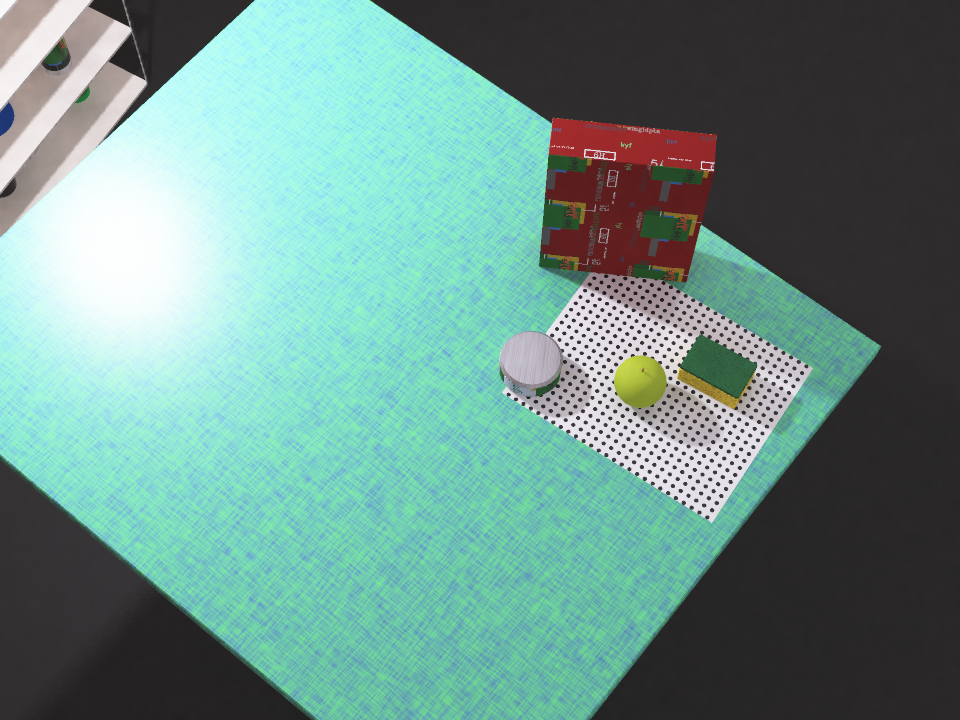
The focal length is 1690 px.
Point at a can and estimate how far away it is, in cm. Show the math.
Location: (530, 363)
Endpoints: (531, 331), (531, 396)
Size in pixels = 396 - 331 = 65 px
Physical size ≈ 8.9 cm
Distance = focal length * physical size / size in pixels = 1690 * 8.9 / 65 = 231.4 cm
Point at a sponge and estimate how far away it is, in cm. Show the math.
Location: (717, 371)
Endpoints: (687, 355), (746, 387)
Size in pixels = sqrt((746 - 687)^2 + (387 - 355)^2) = 67 px
Physical size ≈ 8.9 cm
Distance = focal length * physical size / size in pixels = 1690 * 8.9 / 67 = 224.5 cm
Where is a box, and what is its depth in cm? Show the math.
Location: (625, 199)
Endpoints: (545, 191), (704, 209)
Size in pixels = sqrt((704 - 545)^2 + (209 - 191)^2) = 160 px
Physical size ≈ 20.4 cm
Distance = focal length * physical size / size in pixels = 1690 * 20.4 / 160 = 215.5 cm
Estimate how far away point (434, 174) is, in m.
2.401
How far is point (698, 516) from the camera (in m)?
2.183
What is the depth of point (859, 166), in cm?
338.7
